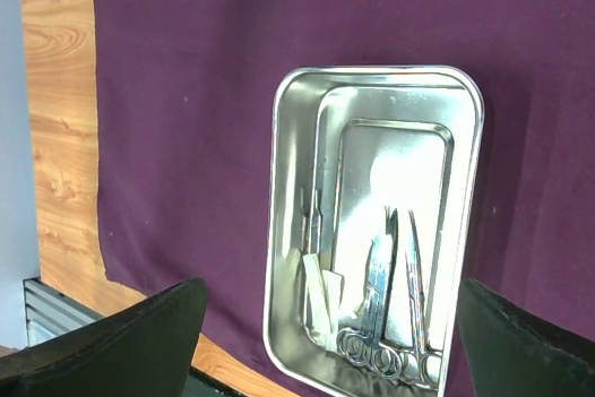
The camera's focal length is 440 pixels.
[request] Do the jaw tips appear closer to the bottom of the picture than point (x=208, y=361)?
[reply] no
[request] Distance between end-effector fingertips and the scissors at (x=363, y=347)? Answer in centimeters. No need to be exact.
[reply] 23cm
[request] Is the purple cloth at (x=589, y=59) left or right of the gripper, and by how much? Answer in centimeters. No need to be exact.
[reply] 15cm right
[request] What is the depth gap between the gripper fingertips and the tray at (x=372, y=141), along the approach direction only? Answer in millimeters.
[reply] 189mm
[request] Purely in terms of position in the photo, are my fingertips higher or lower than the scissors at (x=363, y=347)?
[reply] higher
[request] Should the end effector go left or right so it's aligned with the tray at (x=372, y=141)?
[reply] right
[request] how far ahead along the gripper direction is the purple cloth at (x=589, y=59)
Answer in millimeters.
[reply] 157mm
